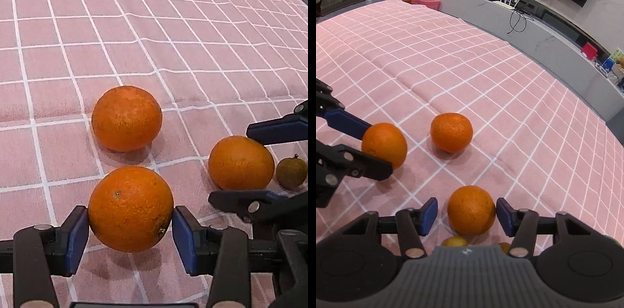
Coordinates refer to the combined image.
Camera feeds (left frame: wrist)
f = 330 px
Camera-to-small brown fruit at x=292, y=172 range?

23.7 cm.

What would you say the width of the orange at x=131, y=209 is?

Somewhere near 4.0 cm.

How far into the scene is the orange at x=131, y=209, counting from the camera?

14.4 cm.

